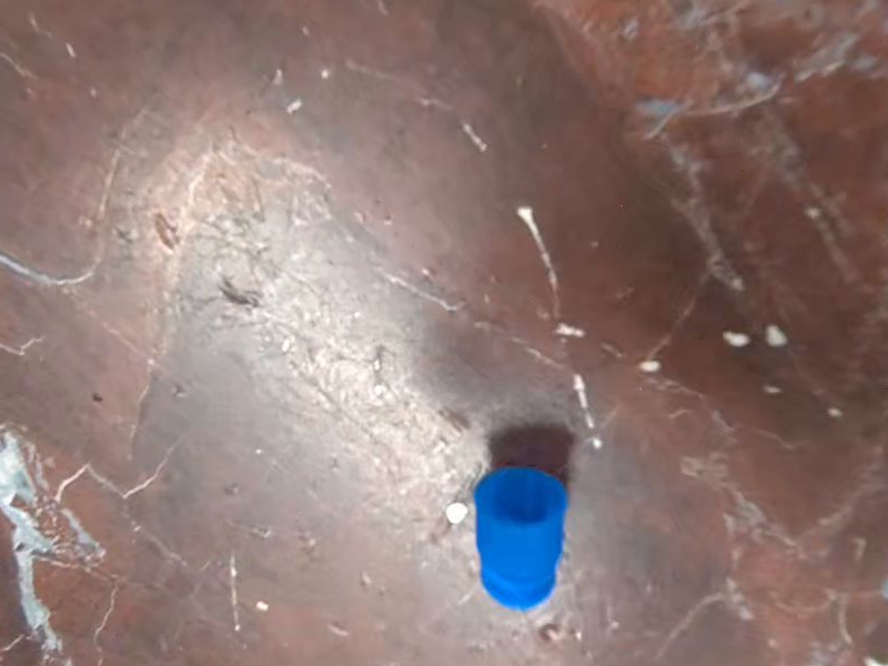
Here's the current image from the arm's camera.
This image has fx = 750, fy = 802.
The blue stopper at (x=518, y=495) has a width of 15 millimetres.
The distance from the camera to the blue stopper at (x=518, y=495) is 133 millimetres.
